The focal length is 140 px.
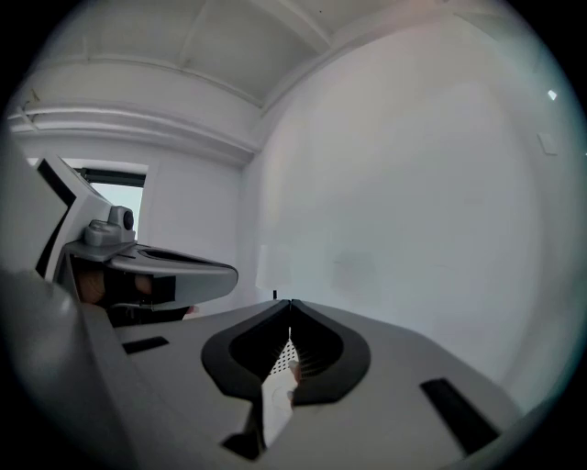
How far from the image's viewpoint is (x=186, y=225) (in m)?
1.230

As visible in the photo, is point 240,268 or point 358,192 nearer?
point 358,192

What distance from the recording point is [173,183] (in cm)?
112.7

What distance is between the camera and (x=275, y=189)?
1.033m

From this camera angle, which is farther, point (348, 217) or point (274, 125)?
point (274, 125)

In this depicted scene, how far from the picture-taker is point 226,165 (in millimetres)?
1508

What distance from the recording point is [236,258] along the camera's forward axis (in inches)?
61.72

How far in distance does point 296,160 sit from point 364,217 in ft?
1.996

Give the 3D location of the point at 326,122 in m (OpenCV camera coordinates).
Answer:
(0.199, -0.684, 0.708)

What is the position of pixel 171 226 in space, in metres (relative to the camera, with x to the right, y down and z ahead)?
(-1.233, -0.073, 1.124)

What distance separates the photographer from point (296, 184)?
866 millimetres

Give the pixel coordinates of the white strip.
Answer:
(283, 355)

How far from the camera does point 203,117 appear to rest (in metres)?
1.203

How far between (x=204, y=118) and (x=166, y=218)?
126.1 cm

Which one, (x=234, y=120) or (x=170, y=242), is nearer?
(x=170, y=242)

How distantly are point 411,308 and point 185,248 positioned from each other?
177.4 centimetres

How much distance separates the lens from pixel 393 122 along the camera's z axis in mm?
444

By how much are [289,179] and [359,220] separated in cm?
56.9
